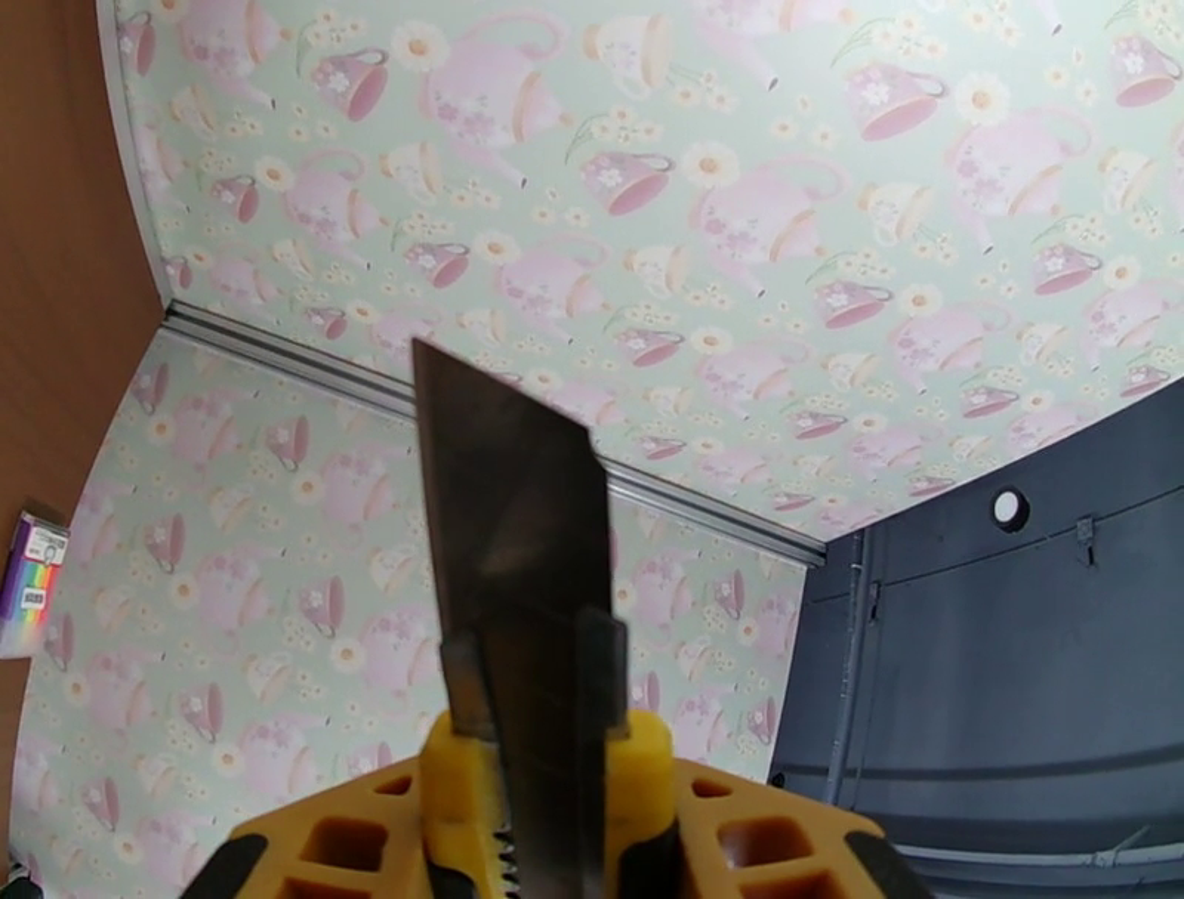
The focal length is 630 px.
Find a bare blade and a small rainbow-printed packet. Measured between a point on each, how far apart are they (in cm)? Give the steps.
Bare blade: pixel (515, 488), depth: about 6.4 cm
Small rainbow-printed packet: pixel (39, 544), depth: about 40.4 cm
Gap in the image plane: about 47.4 cm
Depth gap = 40.4 - 6.4 = 34.0 cm
Distance = sqrt(gap in the image plane^2 + depth gap^2) = sqrt(47.4^2 + 34.0^2) = 58.3 cm
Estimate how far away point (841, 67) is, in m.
0.267
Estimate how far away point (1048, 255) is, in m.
0.325
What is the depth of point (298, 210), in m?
0.469
